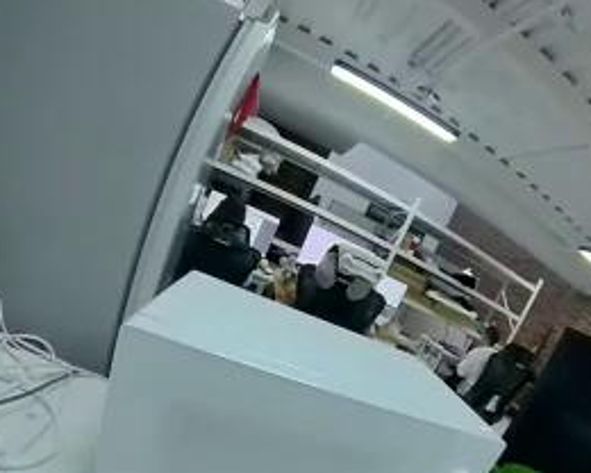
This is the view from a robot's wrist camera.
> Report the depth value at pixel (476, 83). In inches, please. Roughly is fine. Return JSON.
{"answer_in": 104}
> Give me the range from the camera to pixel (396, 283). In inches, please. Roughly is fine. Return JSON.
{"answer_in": 99}
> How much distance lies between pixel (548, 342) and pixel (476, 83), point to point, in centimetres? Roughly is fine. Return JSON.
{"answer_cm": 381}
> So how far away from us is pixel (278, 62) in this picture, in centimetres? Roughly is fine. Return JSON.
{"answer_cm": 377}
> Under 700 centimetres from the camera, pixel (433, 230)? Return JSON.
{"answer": true}
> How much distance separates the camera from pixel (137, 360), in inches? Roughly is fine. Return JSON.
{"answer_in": 11}
